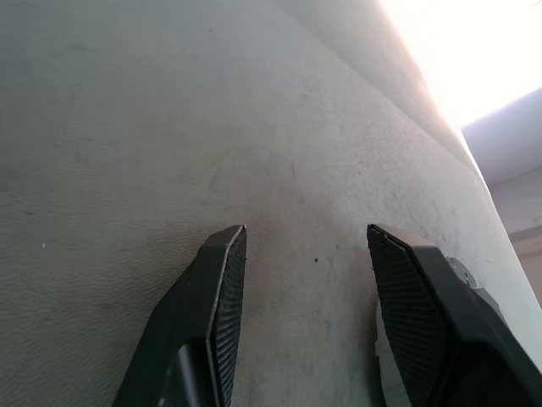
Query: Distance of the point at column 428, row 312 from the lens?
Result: 6.5 centimeters.
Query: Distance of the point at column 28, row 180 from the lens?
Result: 7.7 centimeters.
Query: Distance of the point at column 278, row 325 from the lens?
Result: 11.1 centimeters.
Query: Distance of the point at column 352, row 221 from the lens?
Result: 17.8 centimeters.
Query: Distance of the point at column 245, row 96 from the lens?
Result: 15.4 centimeters.
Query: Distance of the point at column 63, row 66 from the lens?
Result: 9.5 centimeters.
